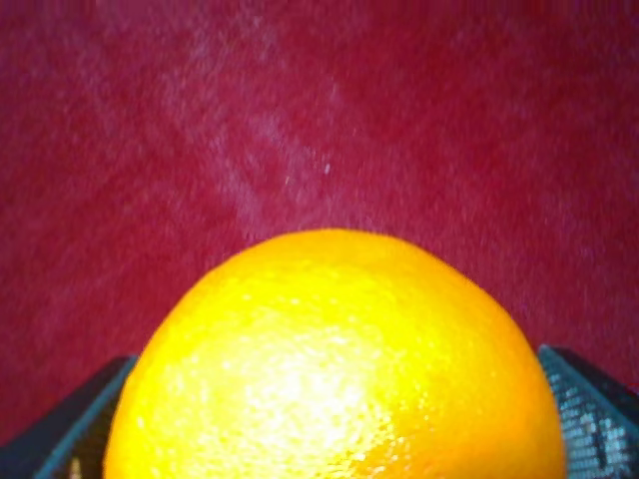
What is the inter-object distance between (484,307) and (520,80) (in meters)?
0.17

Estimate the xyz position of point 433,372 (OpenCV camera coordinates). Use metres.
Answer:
(0.015, 0.017, 0.078)

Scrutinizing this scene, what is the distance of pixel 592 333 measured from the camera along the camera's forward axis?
22.4cm

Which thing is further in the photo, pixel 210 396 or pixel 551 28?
pixel 551 28

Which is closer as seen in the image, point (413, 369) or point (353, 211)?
point (413, 369)

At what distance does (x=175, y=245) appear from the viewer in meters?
0.23

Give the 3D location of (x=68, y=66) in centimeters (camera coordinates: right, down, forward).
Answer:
(-9.8, -7.0, 24.0)

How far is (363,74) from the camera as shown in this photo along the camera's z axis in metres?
0.23

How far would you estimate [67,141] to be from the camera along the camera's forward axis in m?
0.24

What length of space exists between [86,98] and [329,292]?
192 mm

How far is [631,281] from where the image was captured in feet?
0.74

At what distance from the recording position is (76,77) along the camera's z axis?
0.24 meters

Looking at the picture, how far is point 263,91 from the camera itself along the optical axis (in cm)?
23.4

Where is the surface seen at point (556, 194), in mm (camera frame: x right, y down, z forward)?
(90, -19, 228)

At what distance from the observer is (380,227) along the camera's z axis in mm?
229

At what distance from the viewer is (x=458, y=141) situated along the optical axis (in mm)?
230

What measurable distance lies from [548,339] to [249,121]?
14.0cm

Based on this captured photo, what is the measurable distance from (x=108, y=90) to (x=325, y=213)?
0.10 metres

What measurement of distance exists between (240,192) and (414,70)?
82 mm

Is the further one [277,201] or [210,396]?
[277,201]

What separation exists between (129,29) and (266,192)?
8.4 centimetres
